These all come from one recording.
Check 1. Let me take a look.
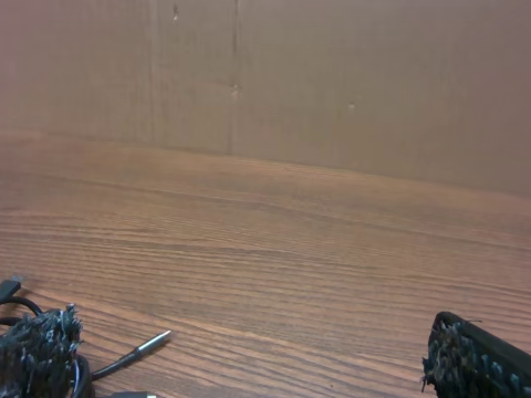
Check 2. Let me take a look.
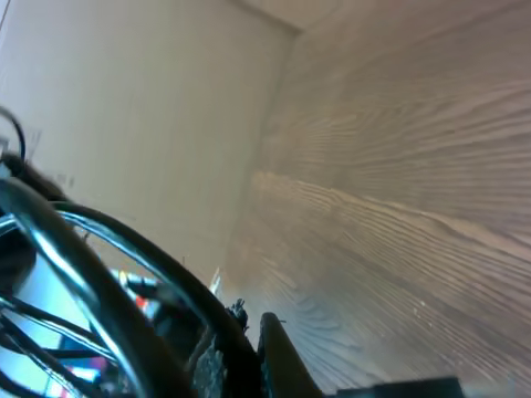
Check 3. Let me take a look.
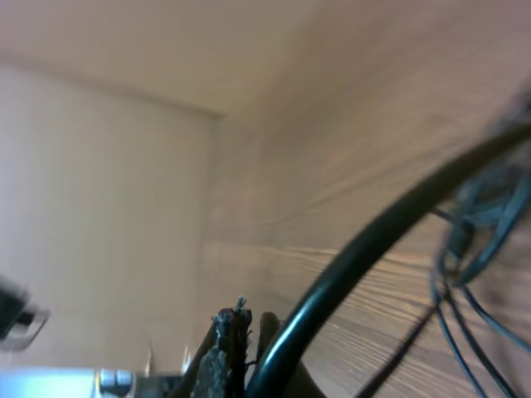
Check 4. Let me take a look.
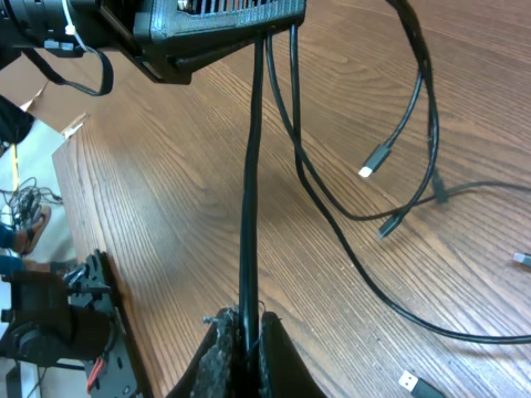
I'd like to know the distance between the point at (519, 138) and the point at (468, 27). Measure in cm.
17.9
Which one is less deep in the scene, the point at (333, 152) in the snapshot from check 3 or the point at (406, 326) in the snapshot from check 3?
point at (406, 326) in the snapshot from check 3
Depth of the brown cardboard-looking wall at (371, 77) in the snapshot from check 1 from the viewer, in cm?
54.8
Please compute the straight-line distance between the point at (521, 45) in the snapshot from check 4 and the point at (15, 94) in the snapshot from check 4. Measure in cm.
88.6
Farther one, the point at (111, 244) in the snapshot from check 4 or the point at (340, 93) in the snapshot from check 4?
point at (111, 244) in the snapshot from check 4
